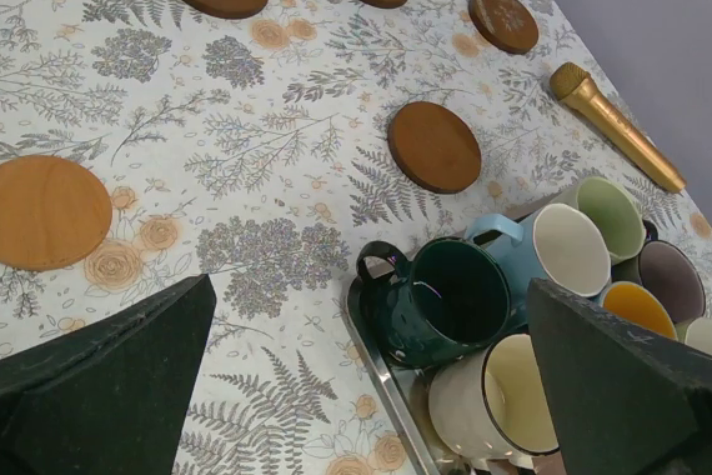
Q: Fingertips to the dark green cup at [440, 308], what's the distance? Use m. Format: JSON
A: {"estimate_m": 0.339}
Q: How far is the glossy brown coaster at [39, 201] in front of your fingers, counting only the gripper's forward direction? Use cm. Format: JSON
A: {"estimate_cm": 17.7}
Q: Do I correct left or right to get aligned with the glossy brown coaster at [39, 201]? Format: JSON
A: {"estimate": "left"}
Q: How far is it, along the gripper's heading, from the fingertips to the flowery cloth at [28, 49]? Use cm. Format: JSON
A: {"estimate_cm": 30.7}
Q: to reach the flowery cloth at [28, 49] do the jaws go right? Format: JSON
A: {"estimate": false}
